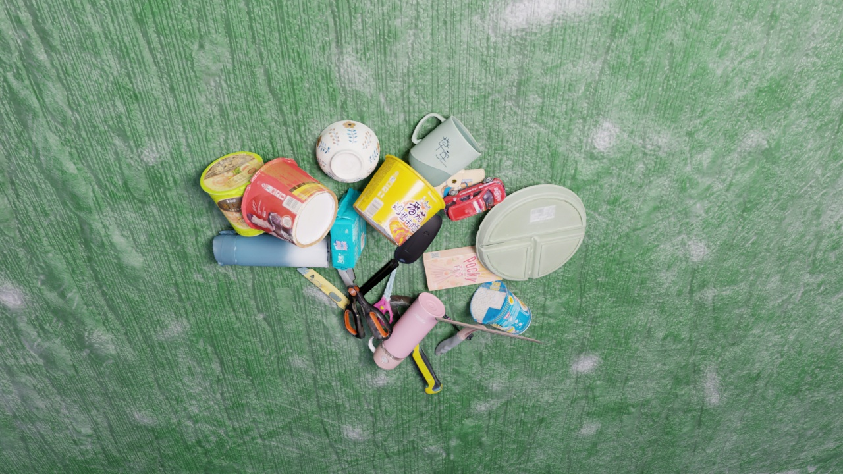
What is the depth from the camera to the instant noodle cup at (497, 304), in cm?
128.8
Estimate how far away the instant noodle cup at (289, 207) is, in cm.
102.7
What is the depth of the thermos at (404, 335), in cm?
127.9
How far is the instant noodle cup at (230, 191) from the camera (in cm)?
107.1
